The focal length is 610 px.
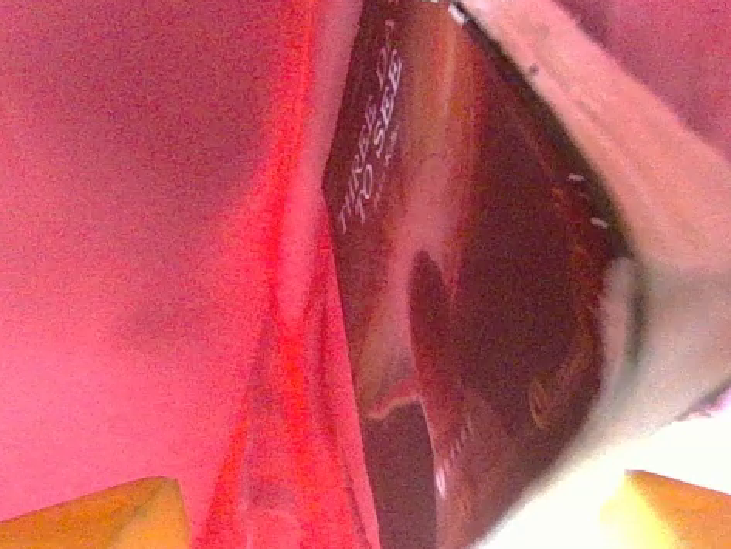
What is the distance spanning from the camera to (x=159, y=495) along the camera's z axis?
0.274 feet

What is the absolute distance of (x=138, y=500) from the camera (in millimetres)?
81

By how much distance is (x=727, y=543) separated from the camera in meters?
0.067

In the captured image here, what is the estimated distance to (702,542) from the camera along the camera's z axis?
67 mm
